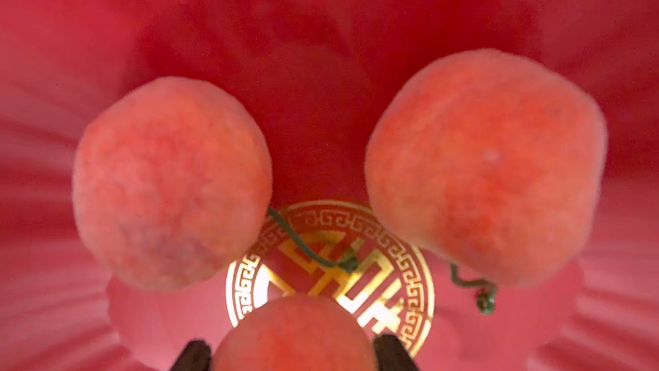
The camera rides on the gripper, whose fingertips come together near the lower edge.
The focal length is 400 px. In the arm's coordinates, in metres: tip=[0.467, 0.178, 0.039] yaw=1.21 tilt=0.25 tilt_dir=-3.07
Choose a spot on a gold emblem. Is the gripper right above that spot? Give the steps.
Gold emblem: at (385, 291)
Where the gripper would land: (302, 301)
Offset right in the image ≈ 0.024 m
Offset up in the image ≈ 0.005 m
Image right, in the arm's axes = (cos(yaw), sin(yaw)) = (cos(1.21), sin(1.21)) = (0.353, 0.936)
Image up, in the arm's axes = (-sin(yaw), cos(yaw)) = (-0.936, 0.353)
Move = offset right × image right + offset up × image up = 0.024 × (0.353, 0.936) + 0.005 × (-0.936, 0.353) = (0.004, 0.024) m
Target = tip + move = (0.467, 0.178) + (0.004, 0.024) = (0.471, 0.202) m
Length of the move = √(0.004² + 0.024²) = 0.024 m
Lined up (within 0.02 m)? 0.024 ≥ 0.02, so no
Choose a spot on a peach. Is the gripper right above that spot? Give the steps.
Peach: at (170, 181)
Where the gripper would land: (302, 301)
Offset right in the image ≈ -0.020 m
Offset up in the image ≈ 0.048 m
Image right, in the arm's axes = (cos(yaw), sin(yaw)) = (cos(1.21), sin(1.21)) = (0.353, 0.936)
Image up, in the arm's axes = (-sin(yaw), cos(yaw)) = (-0.936, 0.353)
Move = offset right × image right + offset up × image up = -0.020 × (0.353, 0.936) + 0.048 × (-0.936, 0.353) = (-0.052, -0.002) m
Target = tip + move = (0.467, 0.178) + (-0.052, -0.002) = (0.415, 0.176) m
Length of the move = √((-0.052)² + (-0.002)²) = 0.052 m
Lined up (within 0.02 m)? 0.052 ≥ 0.02, so no
